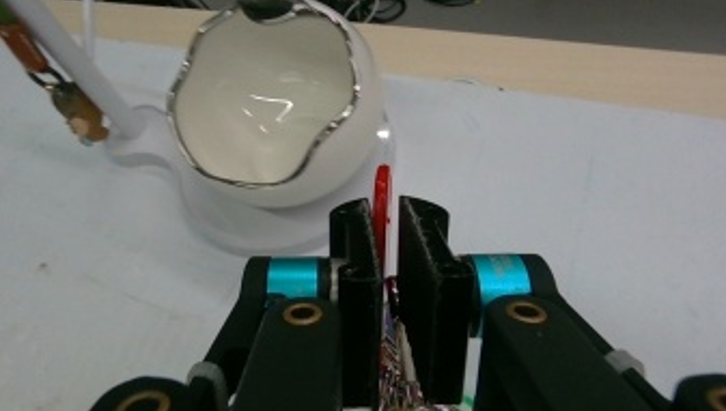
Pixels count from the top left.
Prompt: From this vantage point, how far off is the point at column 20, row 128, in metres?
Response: About 0.450 metres from the camera.

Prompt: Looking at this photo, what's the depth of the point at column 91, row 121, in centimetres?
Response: Depth: 36.8 centimetres.

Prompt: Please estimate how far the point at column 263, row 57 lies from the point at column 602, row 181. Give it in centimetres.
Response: I'd say 23.8 centimetres.

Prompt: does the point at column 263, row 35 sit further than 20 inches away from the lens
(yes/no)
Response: No.

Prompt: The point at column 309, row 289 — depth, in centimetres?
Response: 8.0 centimetres.

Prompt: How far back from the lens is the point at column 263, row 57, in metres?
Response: Roughly 0.319 metres.

